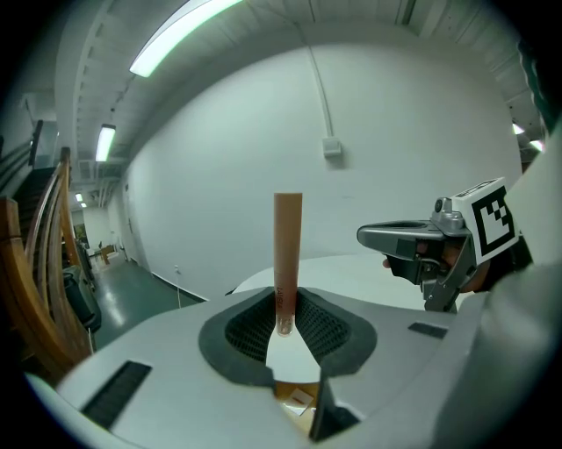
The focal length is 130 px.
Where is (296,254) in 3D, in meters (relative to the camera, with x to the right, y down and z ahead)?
(0.009, 0.023, 0.092)

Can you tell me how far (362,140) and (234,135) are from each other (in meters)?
0.774

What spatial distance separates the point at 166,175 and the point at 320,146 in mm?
1520

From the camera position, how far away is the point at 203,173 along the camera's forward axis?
2.968 ft

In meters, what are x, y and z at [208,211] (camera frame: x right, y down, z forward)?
(-0.581, -0.084, 0.953)

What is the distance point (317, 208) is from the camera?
0.688 metres

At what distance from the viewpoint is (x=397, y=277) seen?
0.423 metres

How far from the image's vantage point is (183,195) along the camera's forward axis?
103.3 centimetres

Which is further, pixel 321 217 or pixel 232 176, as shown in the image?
pixel 232 176

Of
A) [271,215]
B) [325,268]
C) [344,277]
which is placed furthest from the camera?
[271,215]

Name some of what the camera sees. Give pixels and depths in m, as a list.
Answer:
- slim peach makeup tube [288,254]: 0.090 m

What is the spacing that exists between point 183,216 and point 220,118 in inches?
35.63

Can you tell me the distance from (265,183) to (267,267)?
54.7 centimetres

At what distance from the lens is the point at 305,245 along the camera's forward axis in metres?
0.749

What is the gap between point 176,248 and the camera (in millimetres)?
1241

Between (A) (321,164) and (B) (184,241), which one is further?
(B) (184,241)

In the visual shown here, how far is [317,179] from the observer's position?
0.659m

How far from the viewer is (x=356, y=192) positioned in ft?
1.995
